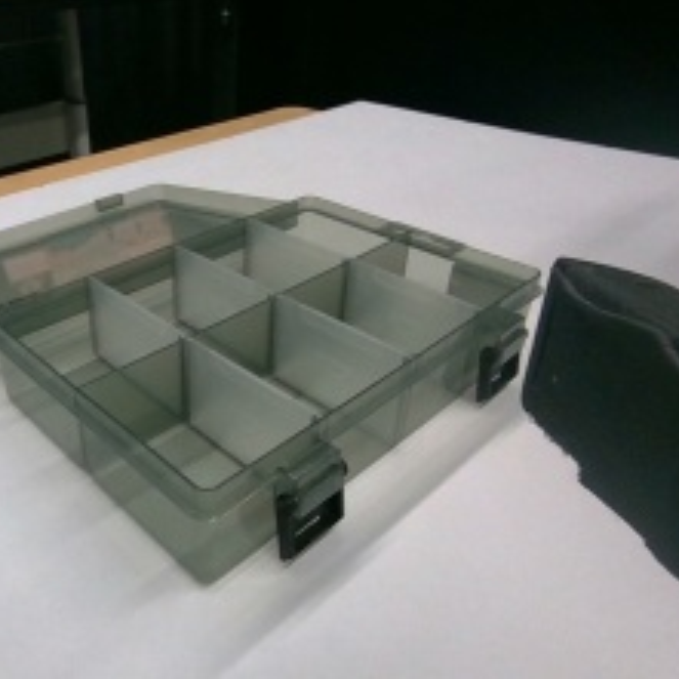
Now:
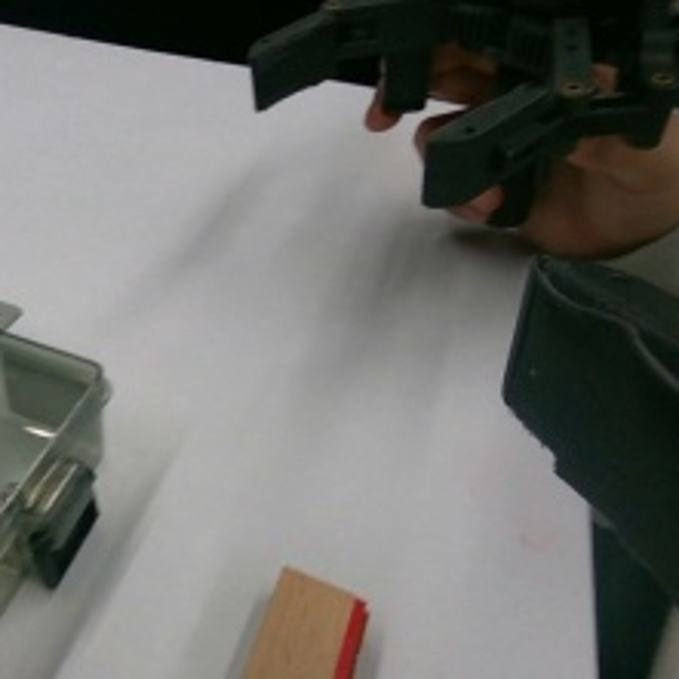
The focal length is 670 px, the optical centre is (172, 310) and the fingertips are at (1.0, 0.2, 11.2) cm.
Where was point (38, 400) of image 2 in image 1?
[473, 293]
